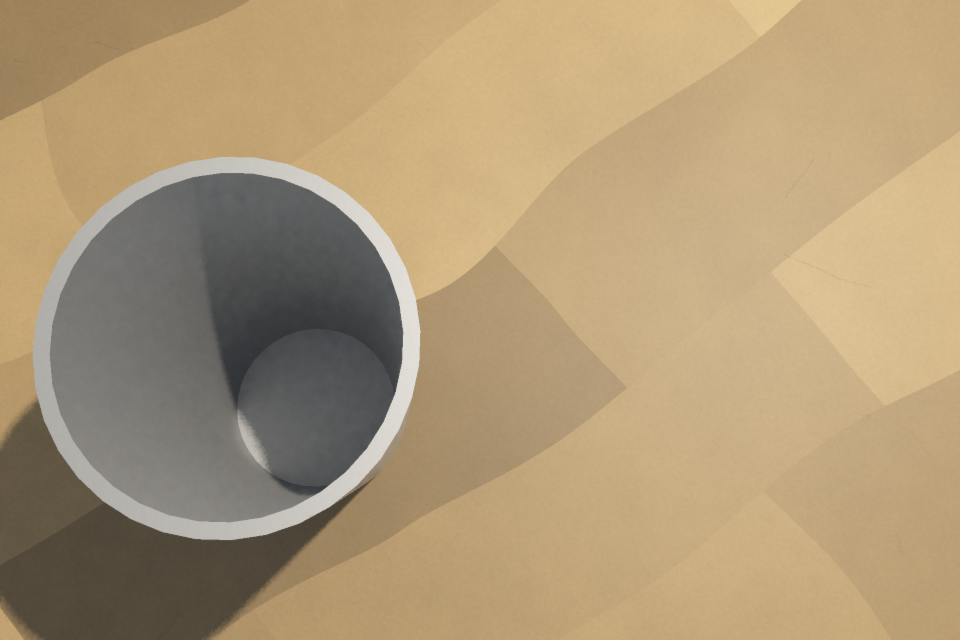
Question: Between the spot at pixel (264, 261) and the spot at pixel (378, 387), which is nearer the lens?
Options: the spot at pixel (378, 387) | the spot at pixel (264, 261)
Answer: the spot at pixel (264, 261)

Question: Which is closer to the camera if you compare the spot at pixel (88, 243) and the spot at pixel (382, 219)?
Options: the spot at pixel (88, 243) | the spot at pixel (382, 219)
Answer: the spot at pixel (88, 243)

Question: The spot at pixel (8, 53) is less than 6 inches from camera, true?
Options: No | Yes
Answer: No

